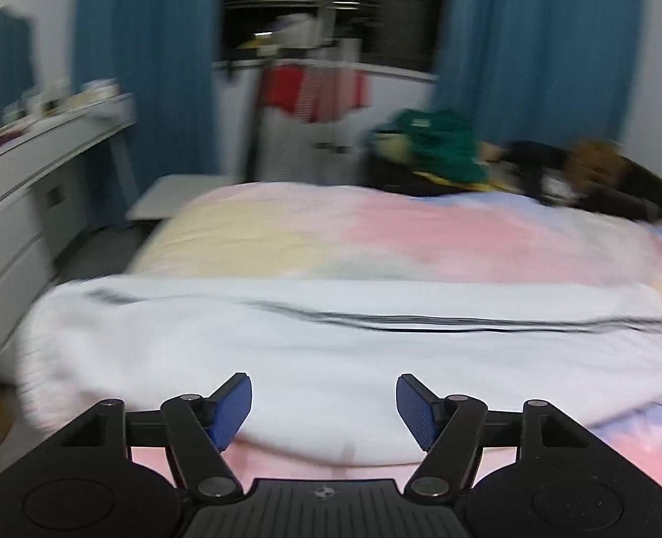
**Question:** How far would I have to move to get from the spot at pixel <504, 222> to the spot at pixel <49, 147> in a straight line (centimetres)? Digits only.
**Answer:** 145

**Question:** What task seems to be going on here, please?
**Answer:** Possibly tidying or making a bed

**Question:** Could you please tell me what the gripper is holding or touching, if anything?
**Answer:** The gripper's jaws are open and don't appear to be holding anything.

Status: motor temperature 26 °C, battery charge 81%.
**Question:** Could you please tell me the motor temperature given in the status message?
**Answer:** The motor temperature is 26 °C.

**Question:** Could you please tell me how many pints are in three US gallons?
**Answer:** There are 24 US pints in three US gallons.

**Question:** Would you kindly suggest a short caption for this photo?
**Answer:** Open gripper facing a bed in a bedroom

